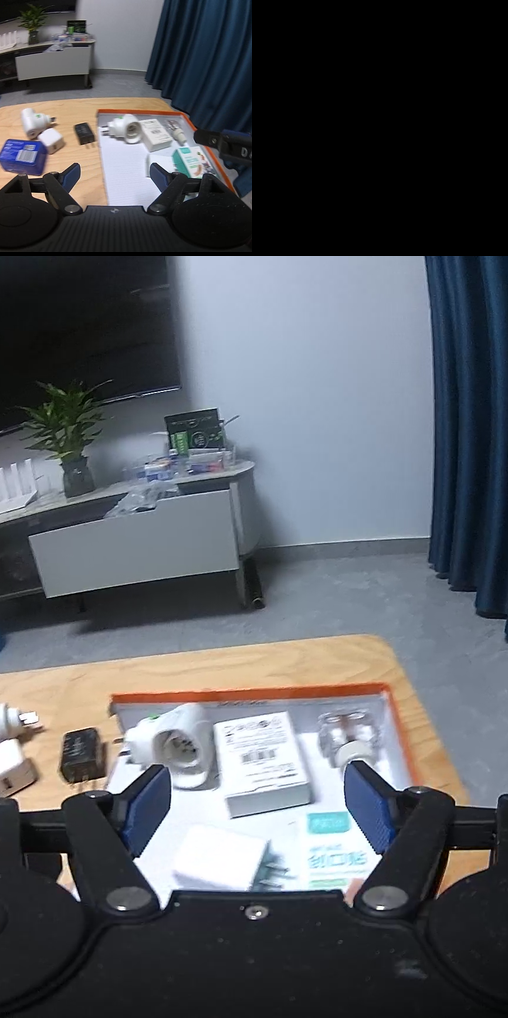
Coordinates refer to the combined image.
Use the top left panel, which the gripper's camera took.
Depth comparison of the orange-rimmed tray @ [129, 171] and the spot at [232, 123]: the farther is the spot at [232, 123].
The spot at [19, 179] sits 3 inches from the camera.
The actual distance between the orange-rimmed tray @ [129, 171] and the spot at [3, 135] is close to 12 inches.
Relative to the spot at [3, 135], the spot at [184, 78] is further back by 33 inches.
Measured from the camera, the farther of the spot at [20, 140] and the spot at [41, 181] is the spot at [20, 140].
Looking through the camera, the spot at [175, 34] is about 44 inches away.
